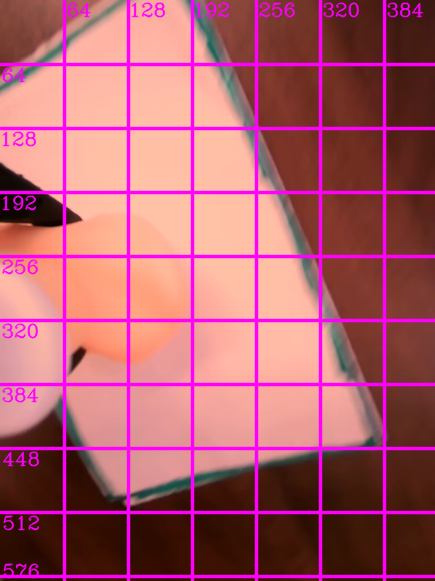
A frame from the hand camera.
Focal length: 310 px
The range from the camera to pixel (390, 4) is 13 cm.
